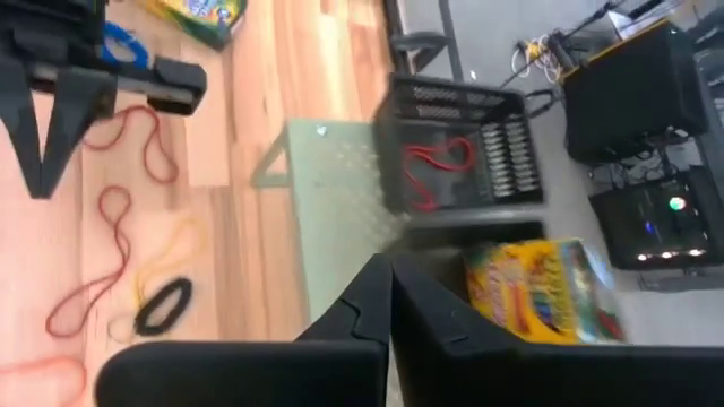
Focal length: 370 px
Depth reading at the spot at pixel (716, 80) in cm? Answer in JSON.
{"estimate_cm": 221.0}
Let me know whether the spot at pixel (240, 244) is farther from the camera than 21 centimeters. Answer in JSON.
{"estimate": true}
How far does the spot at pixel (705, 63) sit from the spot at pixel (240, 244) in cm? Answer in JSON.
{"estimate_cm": 304.3}
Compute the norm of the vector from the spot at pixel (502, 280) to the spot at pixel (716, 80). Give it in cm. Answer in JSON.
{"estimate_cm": 293.6}
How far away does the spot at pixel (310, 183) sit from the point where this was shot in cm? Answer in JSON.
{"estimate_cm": 28.7}
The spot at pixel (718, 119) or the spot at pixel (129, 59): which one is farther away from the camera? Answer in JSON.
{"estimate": "spot at pixel (718, 119)"}
